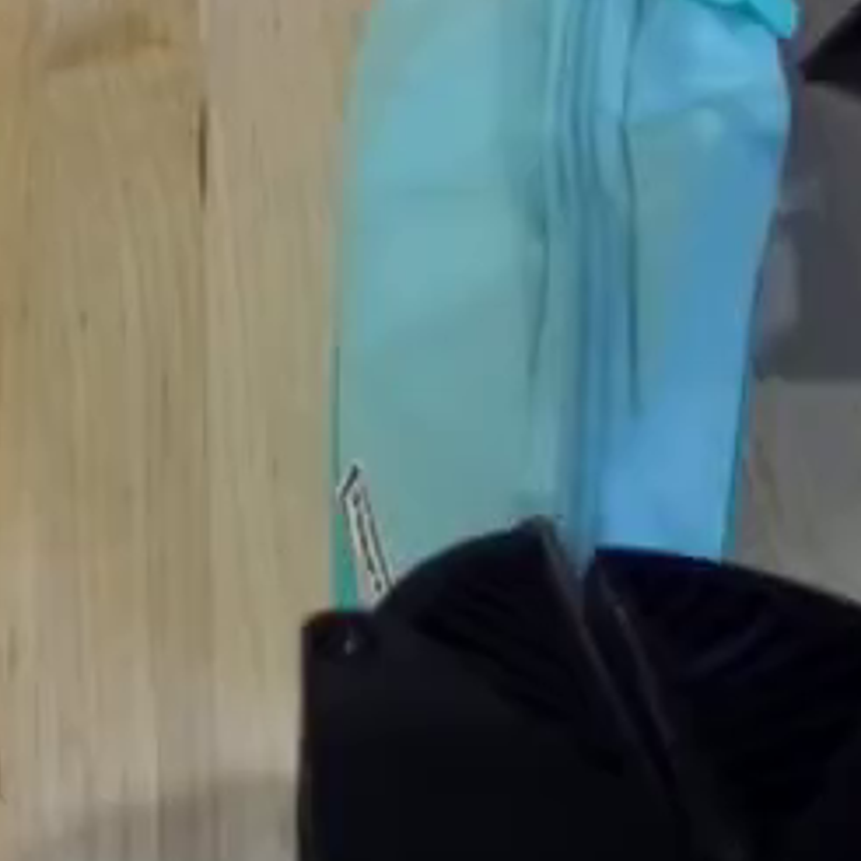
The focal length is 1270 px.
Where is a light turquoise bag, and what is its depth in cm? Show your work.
Pixel: (572, 110)
Opposite edges: (346, 204), (765, 240)
Size in the image = √((765 − 346)² + (240 − 204)²) = 421 px
Real size ≈ 8.5 cm
Distance = focal length × real size ÷ size in the image = 1270 × 8.5 ÷ 421 = 25.6 cm
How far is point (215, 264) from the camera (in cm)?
34.6
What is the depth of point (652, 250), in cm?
24.0
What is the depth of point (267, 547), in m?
0.32
